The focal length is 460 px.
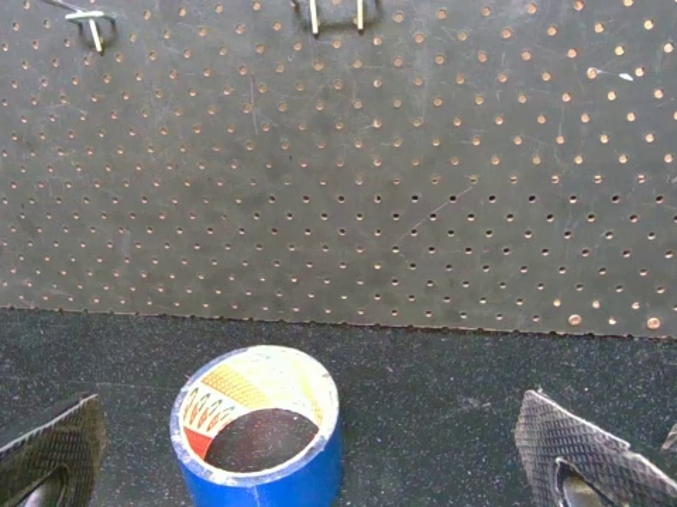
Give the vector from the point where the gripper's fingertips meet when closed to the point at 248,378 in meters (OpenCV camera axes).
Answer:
(-0.047, 0.042, 0.169)

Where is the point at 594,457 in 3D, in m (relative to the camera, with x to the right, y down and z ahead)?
(0.041, 0.033, 0.076)

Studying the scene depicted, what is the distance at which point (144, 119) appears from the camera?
332 millimetres

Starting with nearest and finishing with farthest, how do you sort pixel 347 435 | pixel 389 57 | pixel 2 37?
pixel 347 435 → pixel 389 57 → pixel 2 37

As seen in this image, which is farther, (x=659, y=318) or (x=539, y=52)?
(x=659, y=318)

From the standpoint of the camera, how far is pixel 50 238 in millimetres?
379

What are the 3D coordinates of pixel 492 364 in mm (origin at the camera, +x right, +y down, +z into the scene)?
(107, 77, 326)

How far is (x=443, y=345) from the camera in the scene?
1.131 feet

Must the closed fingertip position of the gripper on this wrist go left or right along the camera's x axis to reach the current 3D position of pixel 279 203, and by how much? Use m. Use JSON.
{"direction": "left", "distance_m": 0.038}

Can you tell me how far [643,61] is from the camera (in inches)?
11.26

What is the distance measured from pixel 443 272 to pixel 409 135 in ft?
0.337

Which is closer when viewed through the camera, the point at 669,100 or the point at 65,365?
the point at 669,100

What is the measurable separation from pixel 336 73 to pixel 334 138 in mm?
42

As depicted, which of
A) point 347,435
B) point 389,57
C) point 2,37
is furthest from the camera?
point 2,37

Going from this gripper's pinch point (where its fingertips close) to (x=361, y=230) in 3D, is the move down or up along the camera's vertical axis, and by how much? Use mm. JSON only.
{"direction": "up", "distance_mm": 49}

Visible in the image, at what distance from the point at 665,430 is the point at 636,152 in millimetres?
168

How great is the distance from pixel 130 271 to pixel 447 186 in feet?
0.865

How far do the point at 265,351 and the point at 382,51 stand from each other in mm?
203

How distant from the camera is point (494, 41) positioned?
0.291 meters

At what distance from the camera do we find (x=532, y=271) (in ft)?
1.108

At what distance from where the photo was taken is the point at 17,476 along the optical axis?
0.216 ft

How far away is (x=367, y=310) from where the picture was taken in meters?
0.364

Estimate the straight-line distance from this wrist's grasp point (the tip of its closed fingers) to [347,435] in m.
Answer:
0.195

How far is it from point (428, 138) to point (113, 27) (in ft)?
0.755

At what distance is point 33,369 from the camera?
0.337 metres

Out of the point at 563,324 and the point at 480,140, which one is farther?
the point at 563,324

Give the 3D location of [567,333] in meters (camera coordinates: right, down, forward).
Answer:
(0.169, 0.059, 0.350)
